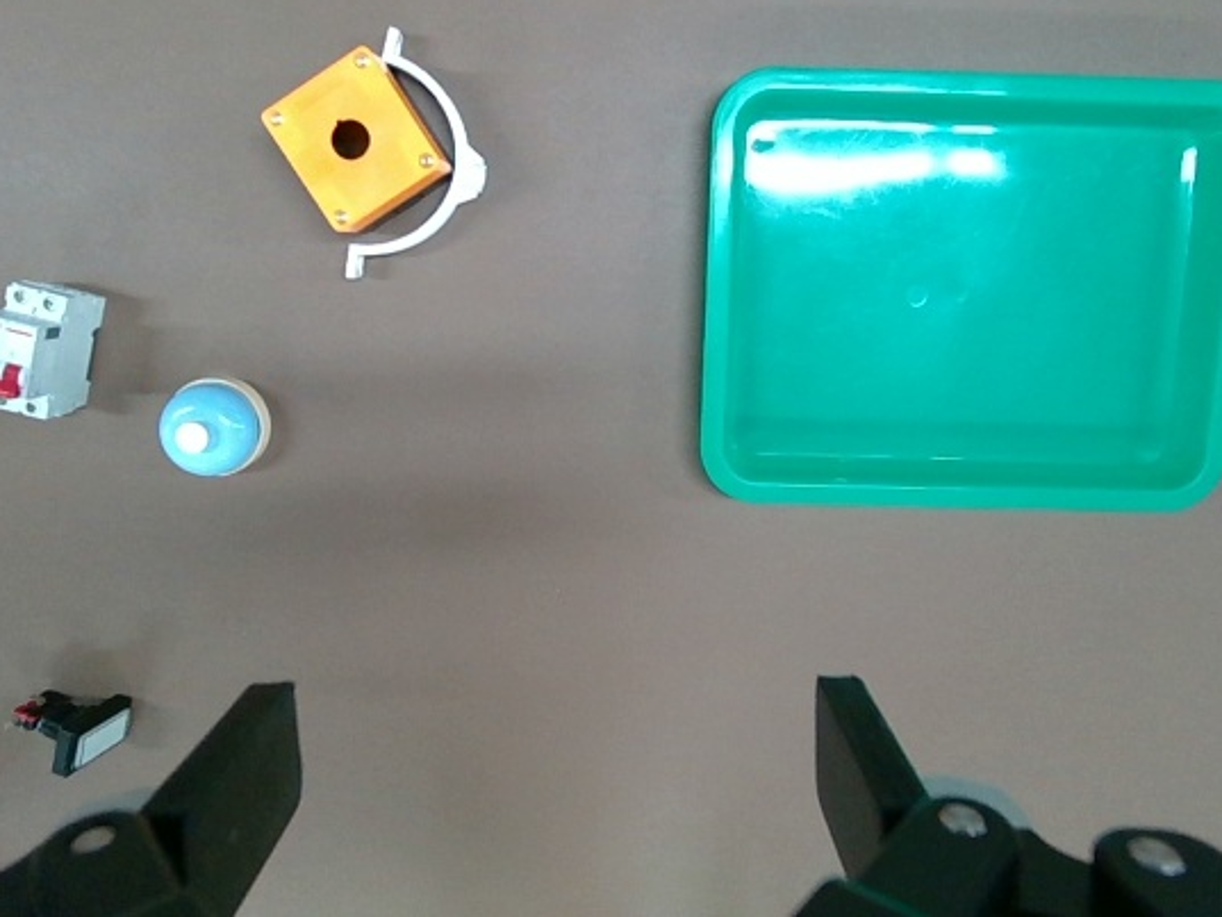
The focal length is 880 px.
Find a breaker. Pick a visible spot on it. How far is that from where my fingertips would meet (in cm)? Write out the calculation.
Where the fingertips would meet: pixel (557, 695), depth ≈ 16.4 cm
Breaker: pixel (30, 353), depth ≈ 50.4 cm
Ahead = object depth - fingertip depth = 50.4 - 16.4 = 34.0 cm
Right of the fingertips ≈ -32.7 cm
Down from the fingertips ≈ -7.2 cm
Straight-line distance = √(ahead² + right² + down²) = √(34.0² + (-32.7)² + (-7.2)²) = 47.7 cm
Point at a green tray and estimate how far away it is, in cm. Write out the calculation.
Position in the image: (981, 278)
Edges: (977, 506), (990, 76)
Span in the image = √((990 - 977)² + (506 - 76)²) = 430 px
True span ≈ 26.2 cm
Depth = focal length × true span / span in the image = 880 × 26.2 / 430 = 53.6 cm
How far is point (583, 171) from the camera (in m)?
0.549
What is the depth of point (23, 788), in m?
0.614
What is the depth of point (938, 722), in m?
0.602
